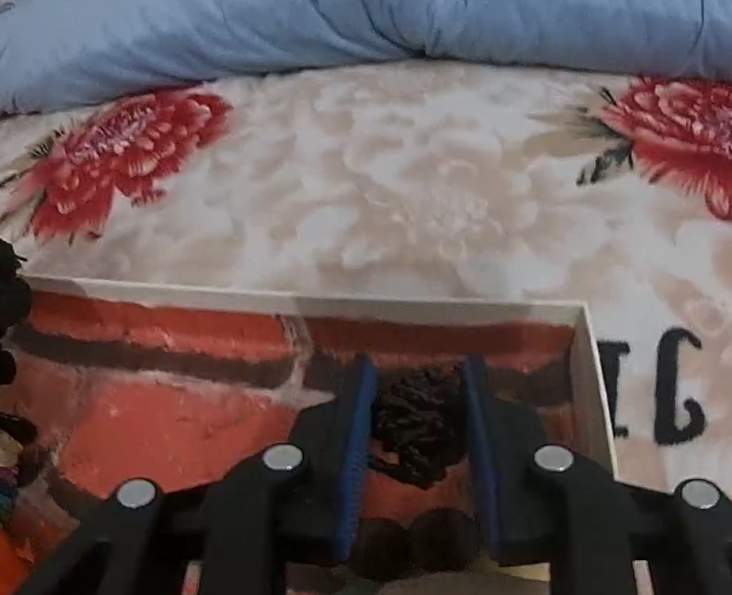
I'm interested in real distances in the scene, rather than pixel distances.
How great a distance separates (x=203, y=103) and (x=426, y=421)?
0.459 meters

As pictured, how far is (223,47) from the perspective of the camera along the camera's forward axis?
0.464 metres

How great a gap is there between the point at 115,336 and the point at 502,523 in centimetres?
23.4

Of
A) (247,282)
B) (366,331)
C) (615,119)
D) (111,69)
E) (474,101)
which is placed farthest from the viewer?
(111,69)

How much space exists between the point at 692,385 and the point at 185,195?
1.113 ft

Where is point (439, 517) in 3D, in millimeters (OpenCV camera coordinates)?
(18, 59, 120)

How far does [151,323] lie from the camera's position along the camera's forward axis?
0.234 meters

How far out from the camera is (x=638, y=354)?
19.4cm

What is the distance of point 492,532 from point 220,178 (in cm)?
33.0

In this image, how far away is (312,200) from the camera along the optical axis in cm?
30.7

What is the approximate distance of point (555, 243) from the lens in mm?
246

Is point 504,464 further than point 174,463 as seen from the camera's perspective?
No

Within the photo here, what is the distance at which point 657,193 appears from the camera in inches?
10.37

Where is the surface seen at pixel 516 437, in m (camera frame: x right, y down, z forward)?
(0.028, 0.027, 0.087)

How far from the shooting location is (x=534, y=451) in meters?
0.081

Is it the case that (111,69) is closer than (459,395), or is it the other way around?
(459,395)

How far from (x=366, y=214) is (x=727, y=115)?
1.112 feet

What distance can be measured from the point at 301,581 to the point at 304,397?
0.080 m

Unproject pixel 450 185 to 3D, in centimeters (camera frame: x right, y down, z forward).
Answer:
(5.3, -7.0, 29.9)

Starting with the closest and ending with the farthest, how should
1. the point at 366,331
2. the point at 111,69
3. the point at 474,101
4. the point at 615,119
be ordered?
the point at 366,331 → the point at 615,119 → the point at 474,101 → the point at 111,69

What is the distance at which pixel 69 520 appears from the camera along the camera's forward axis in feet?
0.554

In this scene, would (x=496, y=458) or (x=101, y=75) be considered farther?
(x=101, y=75)

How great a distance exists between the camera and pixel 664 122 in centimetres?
32.7
